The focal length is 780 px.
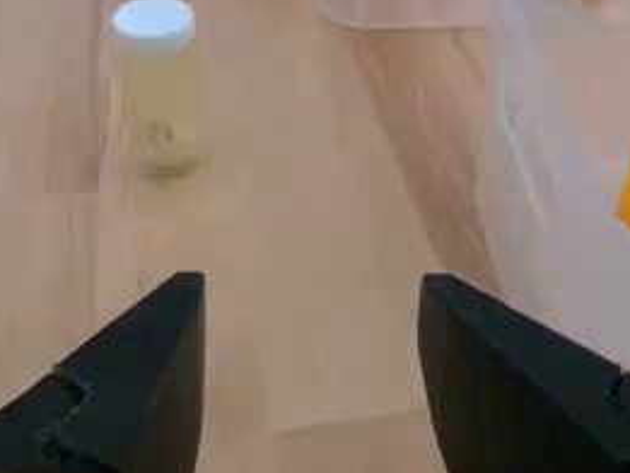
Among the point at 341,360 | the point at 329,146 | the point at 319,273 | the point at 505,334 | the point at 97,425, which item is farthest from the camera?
the point at 329,146

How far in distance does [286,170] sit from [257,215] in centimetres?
2.6

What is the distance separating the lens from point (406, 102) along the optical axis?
32.0 centimetres

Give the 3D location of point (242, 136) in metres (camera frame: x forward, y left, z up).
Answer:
(0.301, 0.028, 0.039)

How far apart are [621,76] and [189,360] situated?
0.996ft

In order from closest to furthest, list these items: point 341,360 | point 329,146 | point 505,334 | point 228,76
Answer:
point 505,334 → point 341,360 → point 329,146 → point 228,76

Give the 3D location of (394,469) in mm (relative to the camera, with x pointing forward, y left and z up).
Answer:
(207, -20, -59)

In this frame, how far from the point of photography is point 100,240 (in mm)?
258

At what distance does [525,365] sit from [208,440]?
14.4 centimetres

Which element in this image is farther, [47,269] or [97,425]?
[47,269]

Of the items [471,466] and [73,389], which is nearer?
[73,389]

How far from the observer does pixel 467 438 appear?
3.69 inches

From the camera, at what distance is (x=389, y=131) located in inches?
12.08

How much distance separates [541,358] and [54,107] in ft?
0.890

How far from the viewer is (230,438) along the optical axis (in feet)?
0.689

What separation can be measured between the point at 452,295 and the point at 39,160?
8.90 inches

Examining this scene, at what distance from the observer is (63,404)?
0.067 meters

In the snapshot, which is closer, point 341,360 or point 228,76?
point 341,360

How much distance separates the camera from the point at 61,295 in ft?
0.786

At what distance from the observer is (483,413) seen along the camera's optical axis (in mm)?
89

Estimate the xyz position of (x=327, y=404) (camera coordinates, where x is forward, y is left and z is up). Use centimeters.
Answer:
(21.9, -0.3, -4.5)

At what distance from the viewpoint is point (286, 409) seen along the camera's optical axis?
0.712ft

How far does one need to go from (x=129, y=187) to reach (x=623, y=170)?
0.590ft
